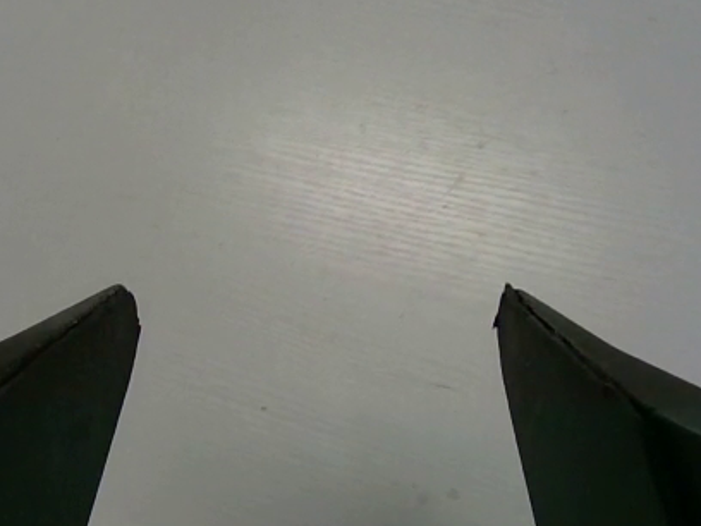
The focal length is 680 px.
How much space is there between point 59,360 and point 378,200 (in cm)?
26.4

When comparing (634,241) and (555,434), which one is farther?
(634,241)

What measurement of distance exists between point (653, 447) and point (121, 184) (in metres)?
0.348

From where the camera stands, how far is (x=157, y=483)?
357 millimetres

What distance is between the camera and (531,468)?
0.125 meters

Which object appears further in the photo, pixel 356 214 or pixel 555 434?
pixel 356 214

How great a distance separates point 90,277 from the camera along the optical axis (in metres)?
0.373

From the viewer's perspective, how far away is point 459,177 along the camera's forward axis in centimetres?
35.7

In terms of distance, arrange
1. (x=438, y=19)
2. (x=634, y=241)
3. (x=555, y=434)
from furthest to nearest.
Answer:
(x=438, y=19)
(x=634, y=241)
(x=555, y=434)

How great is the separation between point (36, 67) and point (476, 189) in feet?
0.876

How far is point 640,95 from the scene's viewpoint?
1.153 feet

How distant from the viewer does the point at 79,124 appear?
38.4 centimetres

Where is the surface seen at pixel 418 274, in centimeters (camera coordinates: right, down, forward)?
(3.5, 0.6, 35.4)

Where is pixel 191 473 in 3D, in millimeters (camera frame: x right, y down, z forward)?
(-83, 110, 356)

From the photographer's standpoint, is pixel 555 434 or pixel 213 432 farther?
pixel 213 432

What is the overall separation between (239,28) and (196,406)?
0.212 metres

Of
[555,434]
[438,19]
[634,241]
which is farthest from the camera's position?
[438,19]

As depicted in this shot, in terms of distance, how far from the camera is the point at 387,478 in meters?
0.345

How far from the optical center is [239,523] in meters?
0.350

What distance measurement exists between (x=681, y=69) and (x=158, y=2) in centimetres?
29.5

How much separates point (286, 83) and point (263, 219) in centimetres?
7.8

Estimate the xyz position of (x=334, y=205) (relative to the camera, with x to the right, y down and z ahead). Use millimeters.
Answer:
(-9, -31, 363)

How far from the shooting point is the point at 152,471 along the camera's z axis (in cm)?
35.8
